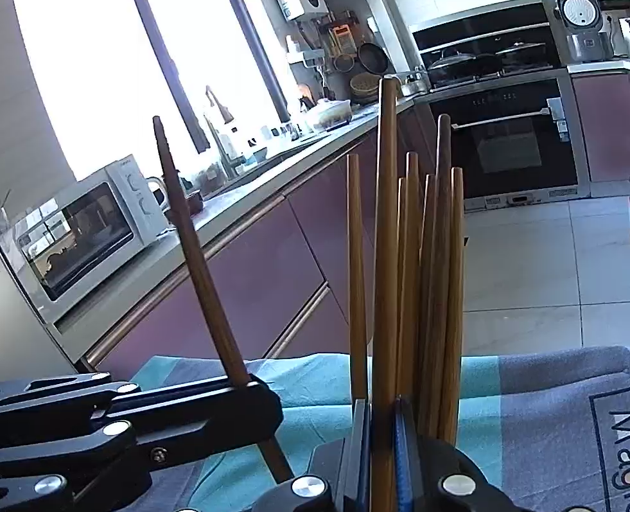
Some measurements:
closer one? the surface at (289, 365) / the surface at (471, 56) The surface at (289, 365), it seems.
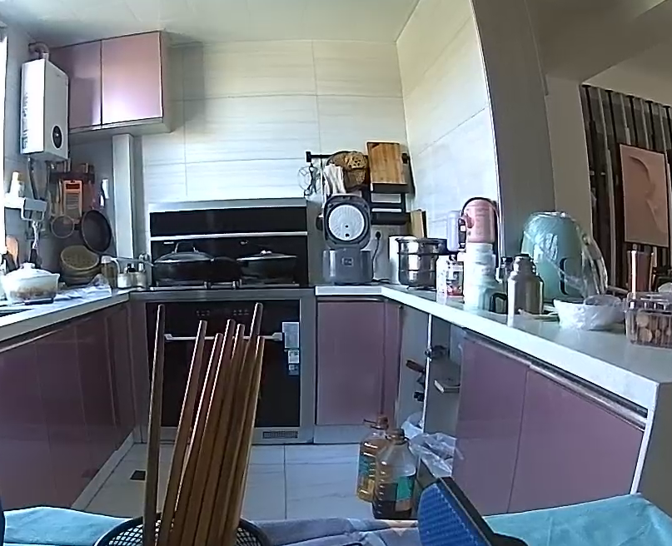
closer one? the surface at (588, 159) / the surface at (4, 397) The surface at (4, 397), it seems.
